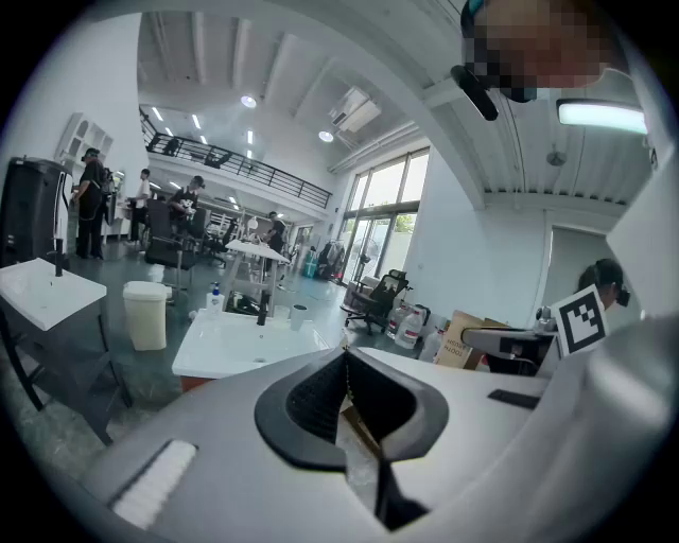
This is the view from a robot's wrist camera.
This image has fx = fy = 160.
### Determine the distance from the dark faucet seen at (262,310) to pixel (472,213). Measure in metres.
3.001

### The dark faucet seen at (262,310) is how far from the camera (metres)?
0.681

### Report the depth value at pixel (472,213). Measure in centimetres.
203.9

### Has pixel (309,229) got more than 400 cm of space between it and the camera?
yep

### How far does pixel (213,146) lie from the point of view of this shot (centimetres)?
384.6

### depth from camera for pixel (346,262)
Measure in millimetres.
5061

